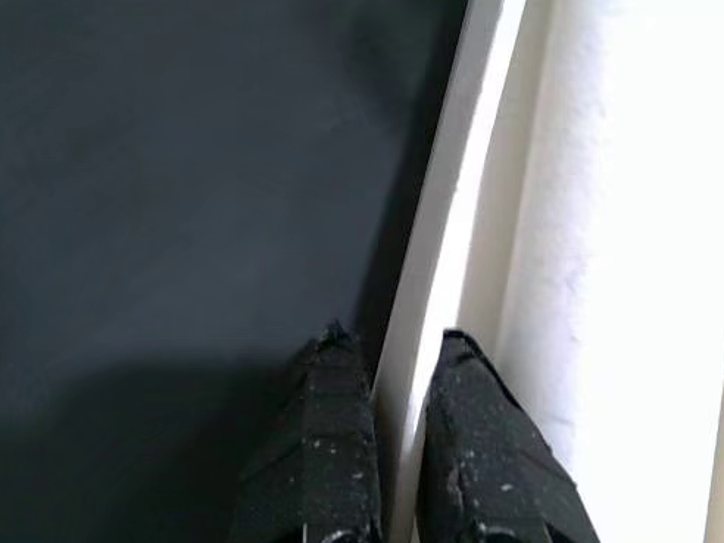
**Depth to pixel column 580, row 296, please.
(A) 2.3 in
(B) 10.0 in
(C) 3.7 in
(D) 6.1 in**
C

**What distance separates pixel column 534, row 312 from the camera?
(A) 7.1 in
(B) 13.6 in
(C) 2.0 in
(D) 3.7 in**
D

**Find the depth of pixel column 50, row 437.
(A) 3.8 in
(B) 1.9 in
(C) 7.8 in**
A

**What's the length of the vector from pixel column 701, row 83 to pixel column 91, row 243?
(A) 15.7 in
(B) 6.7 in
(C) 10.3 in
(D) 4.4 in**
D

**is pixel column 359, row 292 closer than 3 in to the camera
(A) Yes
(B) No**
B

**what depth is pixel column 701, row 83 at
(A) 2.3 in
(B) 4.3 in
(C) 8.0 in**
B

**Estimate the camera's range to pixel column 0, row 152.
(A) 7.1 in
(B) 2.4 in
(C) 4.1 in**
C

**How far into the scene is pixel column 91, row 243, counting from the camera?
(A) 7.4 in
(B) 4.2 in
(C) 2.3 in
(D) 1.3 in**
B

